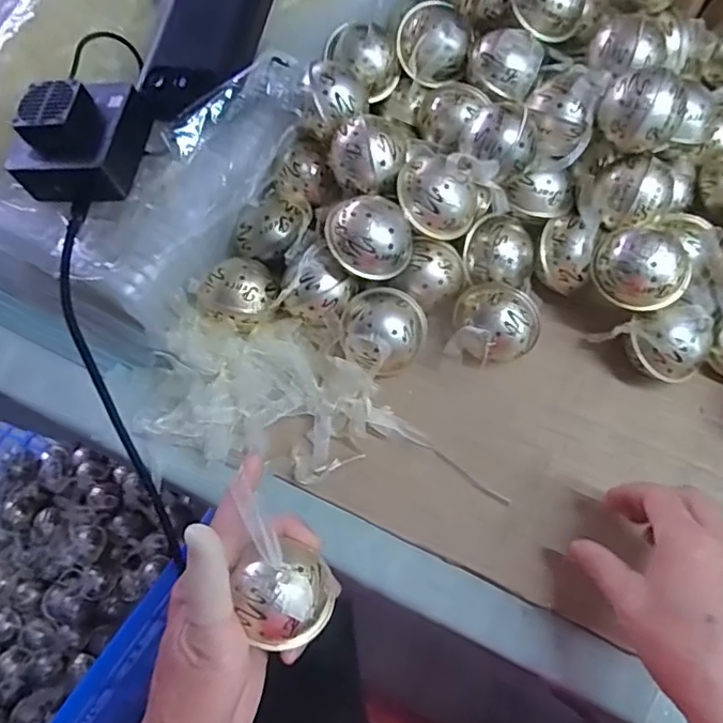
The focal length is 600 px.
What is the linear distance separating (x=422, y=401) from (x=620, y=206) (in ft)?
0.62

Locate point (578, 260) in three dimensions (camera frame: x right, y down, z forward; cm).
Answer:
(15.4, -7.2, 42.4)

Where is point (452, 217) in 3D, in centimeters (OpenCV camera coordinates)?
(6.2, -9.8, 40.7)

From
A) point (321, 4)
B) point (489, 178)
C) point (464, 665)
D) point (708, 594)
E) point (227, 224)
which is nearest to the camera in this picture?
point (708, 594)

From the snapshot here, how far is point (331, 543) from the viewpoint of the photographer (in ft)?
1.31

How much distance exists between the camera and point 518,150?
0.40 m

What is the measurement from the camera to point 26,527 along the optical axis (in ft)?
3.34

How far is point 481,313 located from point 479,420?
76 mm

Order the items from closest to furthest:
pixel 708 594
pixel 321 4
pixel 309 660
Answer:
pixel 708 594 < pixel 321 4 < pixel 309 660

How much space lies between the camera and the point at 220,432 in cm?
40.4

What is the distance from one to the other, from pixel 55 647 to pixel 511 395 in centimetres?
94.2

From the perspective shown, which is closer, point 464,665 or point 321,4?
point 321,4

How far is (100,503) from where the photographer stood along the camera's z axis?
101.1 cm

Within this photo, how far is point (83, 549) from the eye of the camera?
98.8 centimetres

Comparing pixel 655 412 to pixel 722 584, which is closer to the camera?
pixel 722 584

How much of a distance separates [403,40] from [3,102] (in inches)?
11.77

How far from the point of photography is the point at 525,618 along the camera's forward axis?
0.38 metres

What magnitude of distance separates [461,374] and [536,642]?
0.18 m

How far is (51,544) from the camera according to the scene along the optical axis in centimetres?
99.1

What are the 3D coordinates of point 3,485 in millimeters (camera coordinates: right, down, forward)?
(-624, 215, 1041)

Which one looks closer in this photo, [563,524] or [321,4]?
[563,524]

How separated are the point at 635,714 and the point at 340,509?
8.53 inches

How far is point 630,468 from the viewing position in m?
0.41
